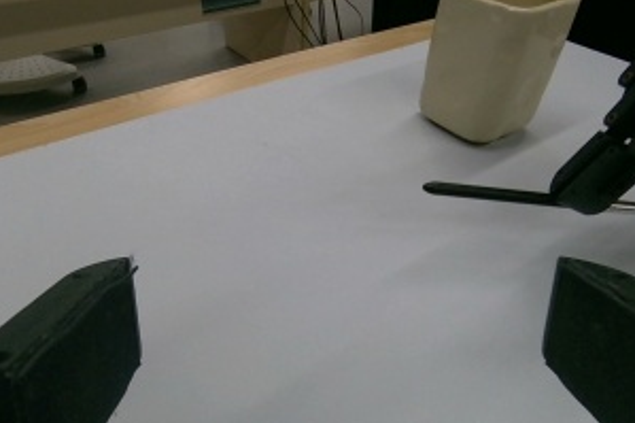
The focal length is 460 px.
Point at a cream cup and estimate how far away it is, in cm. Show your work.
Position in the image: (493, 60)
Edge pixels: (430, 52), (551, 74)
Apparent size = √((551 − 430)² + (74 − 52)²) = 123 px
Real size ≈ 9.6 cm
Depth = focal length × real size / apparent size = 460 × 9.6 / 123 = 35.9 cm
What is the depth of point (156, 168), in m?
0.354
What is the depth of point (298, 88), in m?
0.458
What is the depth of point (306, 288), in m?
0.270
